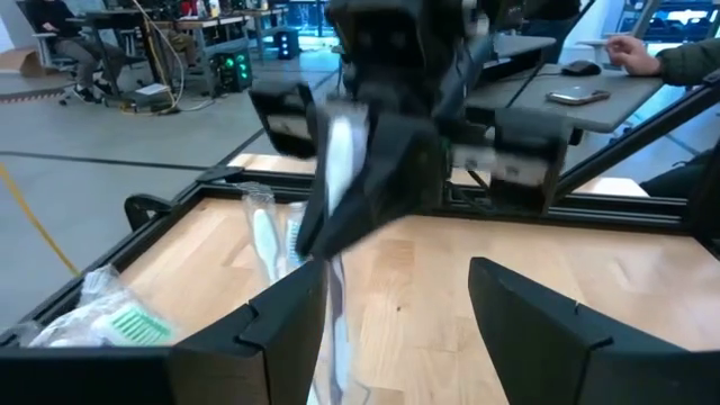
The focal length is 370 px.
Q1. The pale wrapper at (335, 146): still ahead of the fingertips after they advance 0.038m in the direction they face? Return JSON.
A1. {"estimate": true}

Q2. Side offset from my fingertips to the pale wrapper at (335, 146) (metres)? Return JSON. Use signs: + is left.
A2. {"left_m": 0.023}

